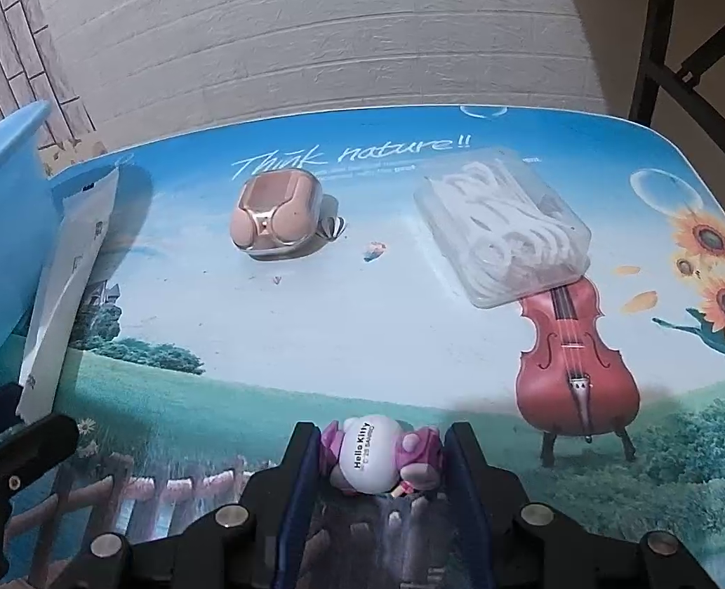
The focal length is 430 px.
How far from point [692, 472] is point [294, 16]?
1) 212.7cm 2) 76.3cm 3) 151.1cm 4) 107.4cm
2
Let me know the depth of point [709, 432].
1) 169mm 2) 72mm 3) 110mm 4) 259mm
3
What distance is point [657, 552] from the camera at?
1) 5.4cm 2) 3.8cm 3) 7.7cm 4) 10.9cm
1
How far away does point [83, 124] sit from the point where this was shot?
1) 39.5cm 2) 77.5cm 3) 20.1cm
2
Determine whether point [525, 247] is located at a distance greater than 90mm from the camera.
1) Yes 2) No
1
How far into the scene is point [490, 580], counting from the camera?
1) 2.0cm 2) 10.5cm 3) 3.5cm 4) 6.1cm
4
